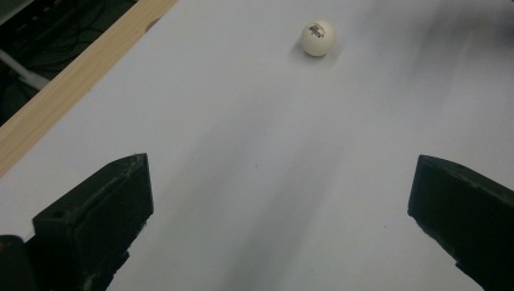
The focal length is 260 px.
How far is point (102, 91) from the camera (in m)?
0.337
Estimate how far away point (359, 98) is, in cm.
28.9
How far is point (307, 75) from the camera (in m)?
0.311
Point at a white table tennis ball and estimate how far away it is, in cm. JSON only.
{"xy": [318, 34], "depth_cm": 28.9}
